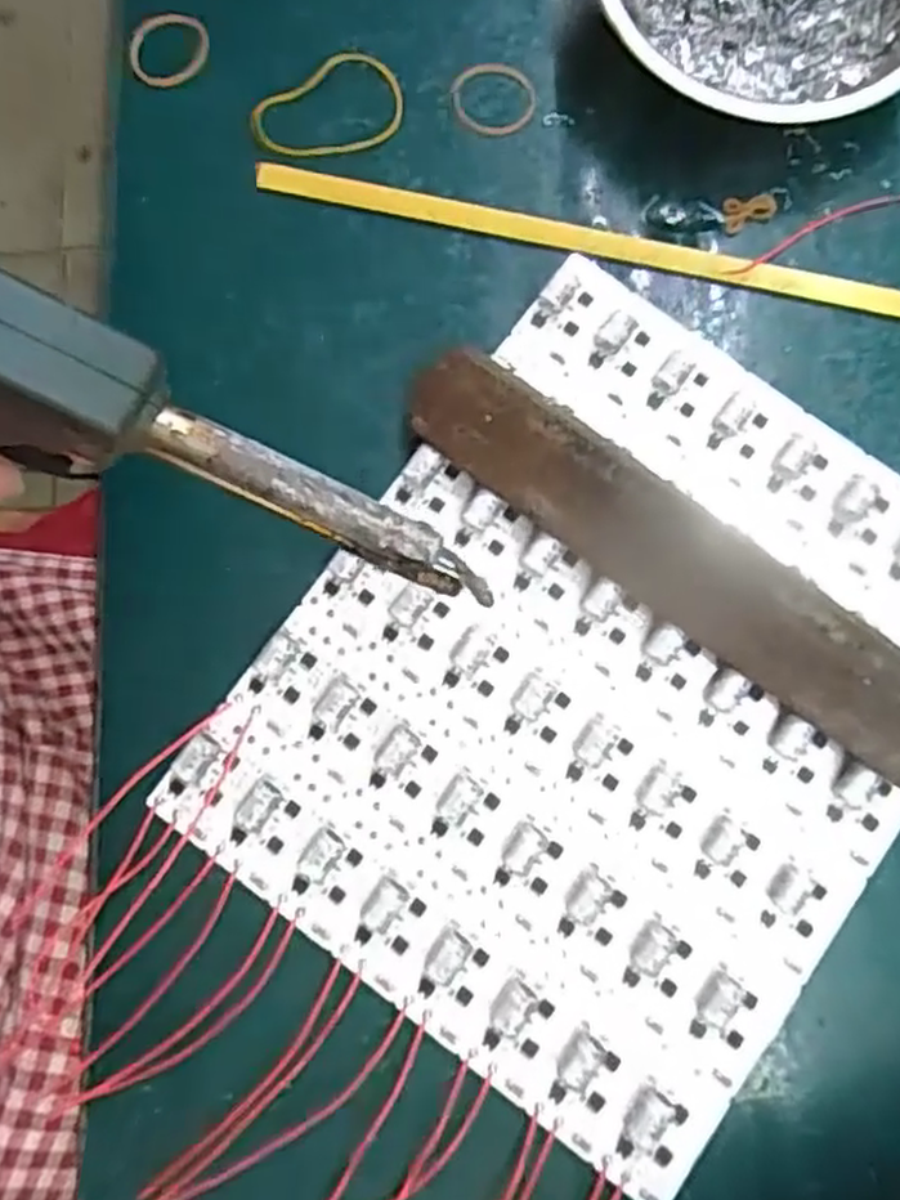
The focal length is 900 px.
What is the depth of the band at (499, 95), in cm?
34.3
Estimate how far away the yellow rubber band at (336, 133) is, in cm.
34.2
